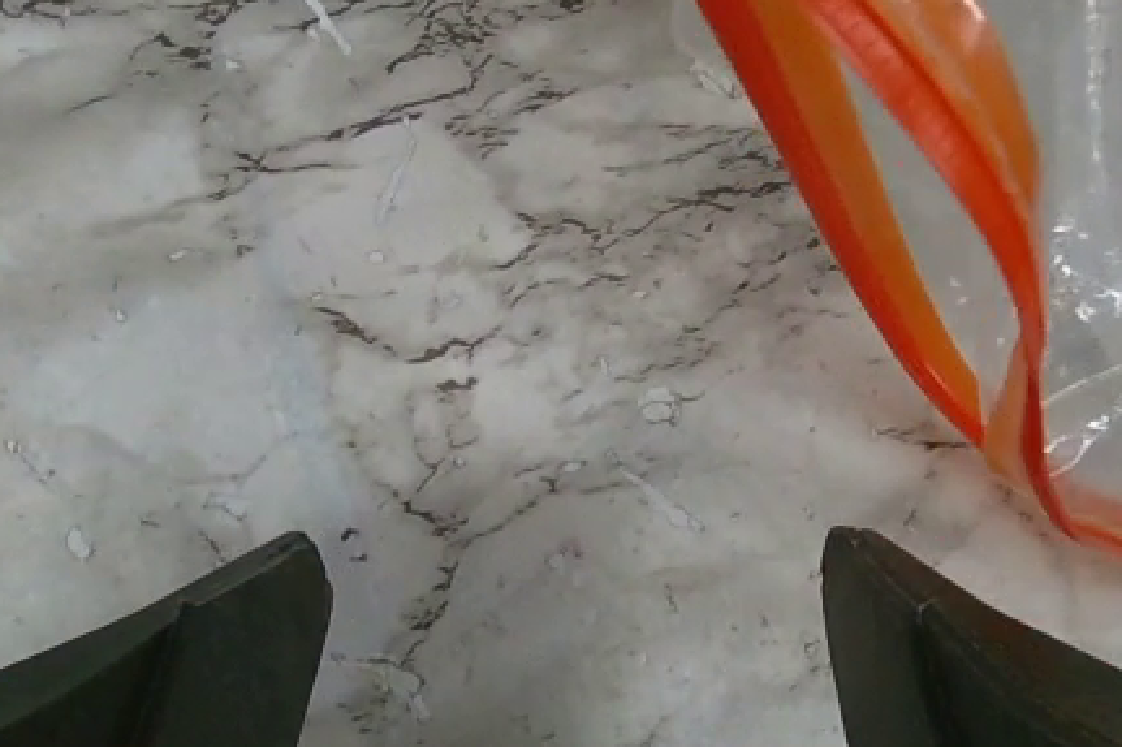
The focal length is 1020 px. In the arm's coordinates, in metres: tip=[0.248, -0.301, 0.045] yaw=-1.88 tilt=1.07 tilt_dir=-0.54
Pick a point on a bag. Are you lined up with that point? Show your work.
Bag: pixel (1094, 27)
Spot straight below the gripper: (508, 556)
Error right in the picture: about 0.144 m
Error up in the picture: about 0.128 m
Picture right, in the arm's axes = (cos(yaw), sin(yaw)) = (cos(-1.88), sin(-1.88)) = (-0.304, -0.953)
Picture up, in the arm's axes = (-sin(yaw), cos(yaw)) = (0.953, -0.304)
Move = error right * picture right + error up * picture up = 0.144 * (-0.304, -0.953) + 0.128 * (0.953, -0.304) = (0.078, -0.176) m
Target = tip + move = (0.248, -0.301) + (0.078, -0.176) = (0.326, -0.477) m
Length of the move = sqrt(0.078^2 + (-0.176)^2) = 0.193 m
Lined up (within 0.02 m)? 0.193 >= 0.02, so no
